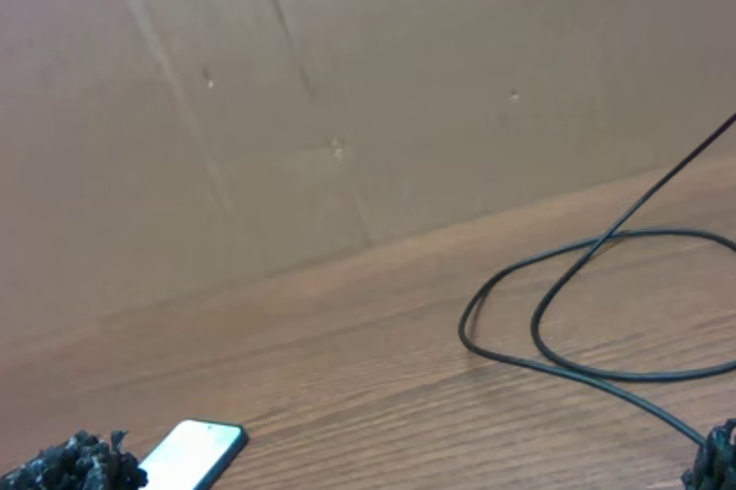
If the phone @ x=185, y=463 were dragged vertically to the bottom of the photo, would the bottom-right quarter contain it?

no

Of left or right, which half of the picture contains the phone @ x=185, y=463?

left

